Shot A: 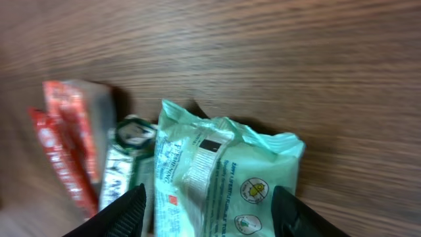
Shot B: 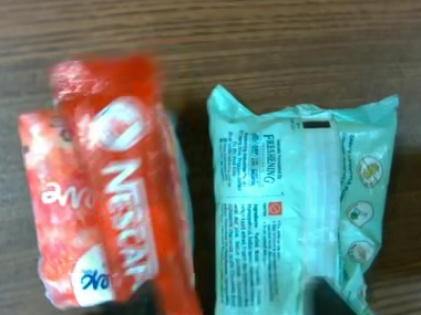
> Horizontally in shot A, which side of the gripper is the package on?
left
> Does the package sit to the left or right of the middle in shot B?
right
